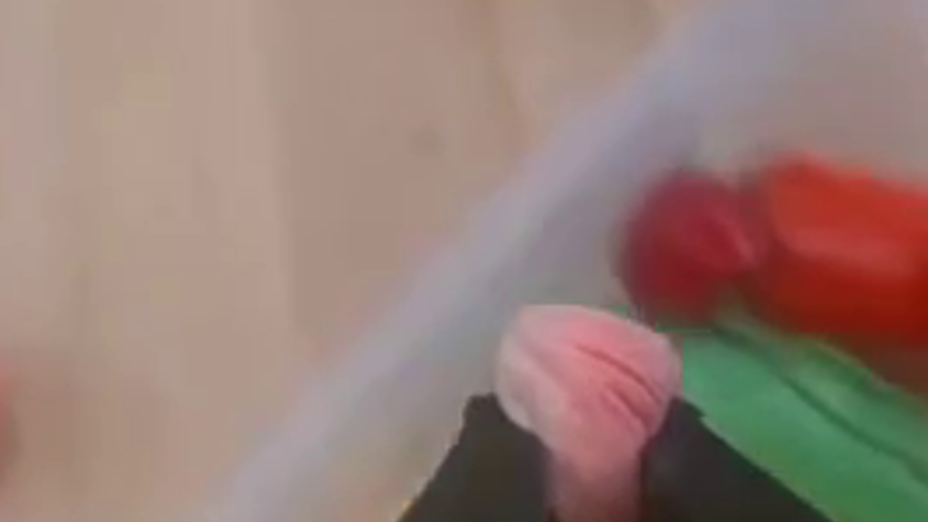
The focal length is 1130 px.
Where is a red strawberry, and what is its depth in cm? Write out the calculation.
Position in the image: (695, 243)
Opposite edges: (642, 206), (732, 289)
Apparent span = sqrt((732 - 642)^2 + (289 - 206)^2) = 122 px
Physical span ≈ 2.0 cm
Distance = focal length * physical span / apparent span = 1130 * 2.0 / 122 = 18.5 cm
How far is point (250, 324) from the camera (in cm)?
22.0
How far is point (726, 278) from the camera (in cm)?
18.7
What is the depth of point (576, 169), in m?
0.234
